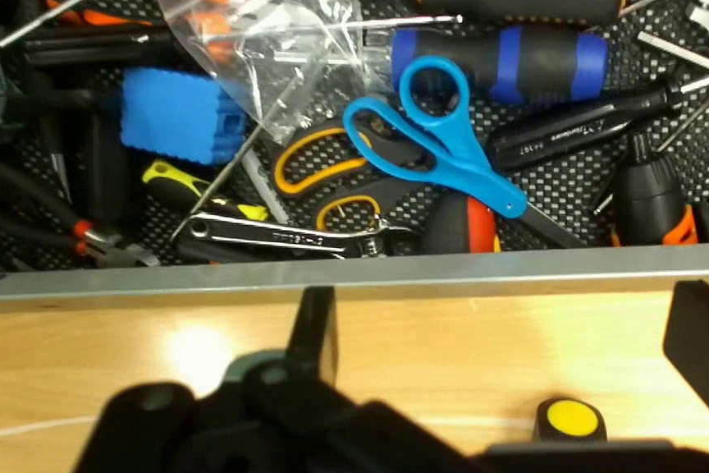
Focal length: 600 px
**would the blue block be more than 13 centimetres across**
No

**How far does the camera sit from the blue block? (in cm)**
38.1 centimetres

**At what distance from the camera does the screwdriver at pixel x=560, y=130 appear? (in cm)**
38.3 centimetres

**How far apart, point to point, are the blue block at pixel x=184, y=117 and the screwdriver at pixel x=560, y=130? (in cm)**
23.8 centimetres

